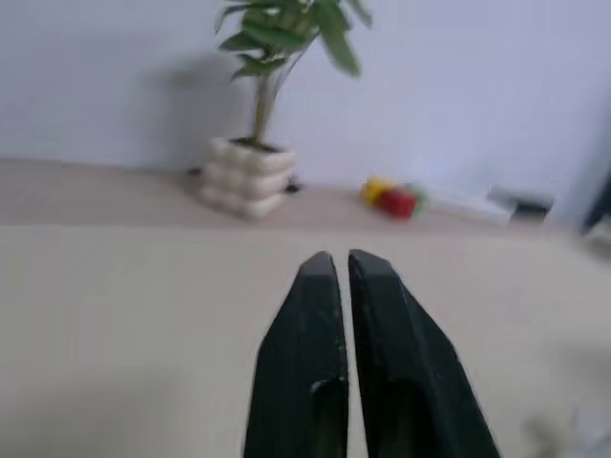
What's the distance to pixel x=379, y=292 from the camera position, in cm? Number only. 7.4
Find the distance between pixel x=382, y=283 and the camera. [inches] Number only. 3.0
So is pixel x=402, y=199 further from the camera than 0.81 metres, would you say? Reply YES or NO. NO
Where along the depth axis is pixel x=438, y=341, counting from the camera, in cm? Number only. 6.6
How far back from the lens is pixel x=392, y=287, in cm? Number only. 7.5
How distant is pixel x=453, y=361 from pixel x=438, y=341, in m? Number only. 0.004
